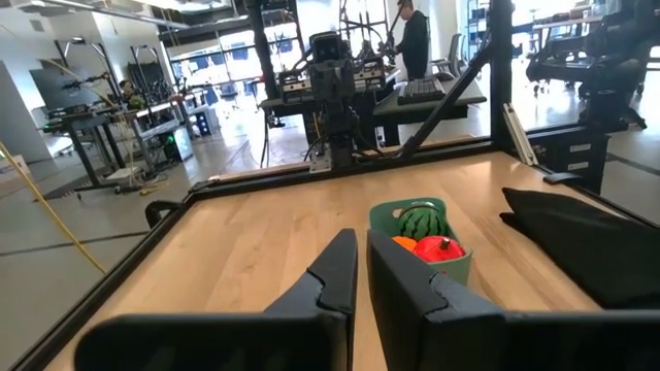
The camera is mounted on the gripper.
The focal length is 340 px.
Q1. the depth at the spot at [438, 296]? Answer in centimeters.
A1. approx. 6.4 centimeters

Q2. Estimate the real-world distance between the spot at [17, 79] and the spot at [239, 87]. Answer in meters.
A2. approx. 2.723 meters

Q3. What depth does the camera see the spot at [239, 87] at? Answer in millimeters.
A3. approx. 4460 millimeters

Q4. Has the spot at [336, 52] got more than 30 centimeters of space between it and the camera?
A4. yes

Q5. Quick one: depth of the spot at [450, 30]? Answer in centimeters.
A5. approx. 390.7 centimeters

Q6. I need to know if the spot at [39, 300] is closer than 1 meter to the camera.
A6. no

